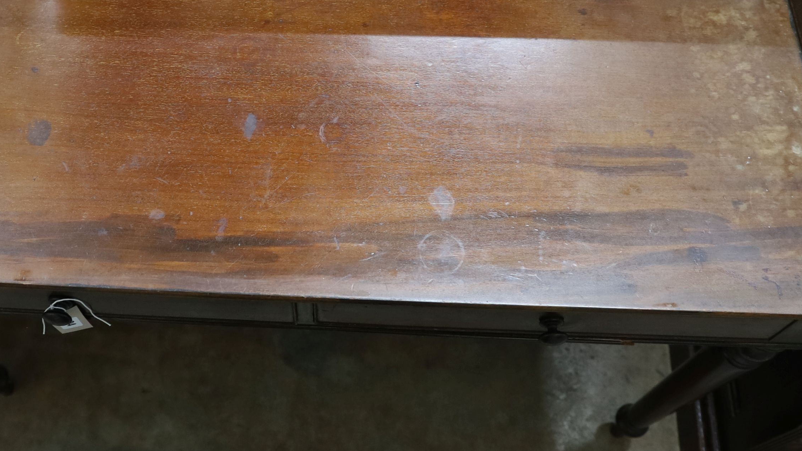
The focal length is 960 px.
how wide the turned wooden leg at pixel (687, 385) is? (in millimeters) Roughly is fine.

47 millimetres.

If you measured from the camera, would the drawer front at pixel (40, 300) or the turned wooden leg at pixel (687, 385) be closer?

The drawer front.

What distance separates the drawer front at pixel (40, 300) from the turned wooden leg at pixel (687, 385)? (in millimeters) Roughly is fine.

812 millimetres.

